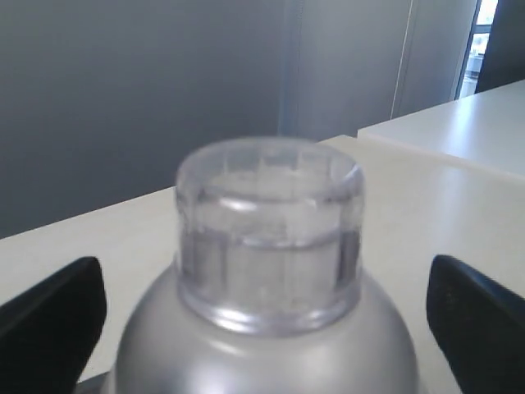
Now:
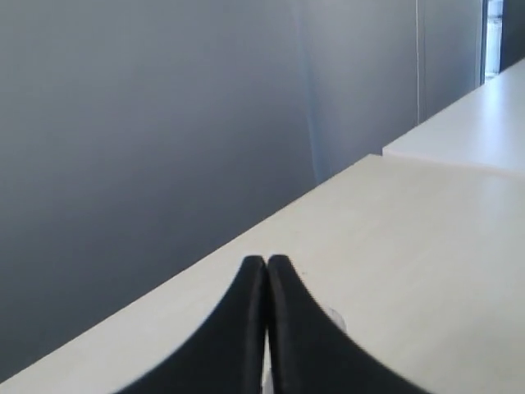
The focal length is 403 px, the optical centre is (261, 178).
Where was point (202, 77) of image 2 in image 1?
out of view
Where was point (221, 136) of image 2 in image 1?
[184, 72]
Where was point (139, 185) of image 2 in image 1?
[68, 101]
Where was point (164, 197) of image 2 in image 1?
[99, 125]
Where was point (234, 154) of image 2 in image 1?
[194, 98]
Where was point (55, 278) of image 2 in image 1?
out of view
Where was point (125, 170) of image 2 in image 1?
[53, 77]
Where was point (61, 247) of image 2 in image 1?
out of view
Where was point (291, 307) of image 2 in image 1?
on the gripper
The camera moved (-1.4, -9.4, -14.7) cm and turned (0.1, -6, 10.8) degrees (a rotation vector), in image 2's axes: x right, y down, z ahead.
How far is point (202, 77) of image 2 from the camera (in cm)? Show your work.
Same point in image 1: out of view, so can't triangulate
Estimated depth ≈ 96.8 cm
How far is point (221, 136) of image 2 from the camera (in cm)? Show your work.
Same point in image 1: (184, 72)
Lens distortion: small
With the camera's turn undone = (184, 72) rotated by (-0.1, 6, -10.8) degrees = (209, 87)
Shift in y = 87 − 136 = -49 px
Pixels from centre = 87 − 178 = -91 px
Depth = (focal length × move down − pixels from centre × move ahead) / shift = (403 × (-9.4) − (-91) × (-14.7)) / (-49) = (-3788.2 − 1337.7) / (-49) = -5125.9 / (-49) = 104.6 cm
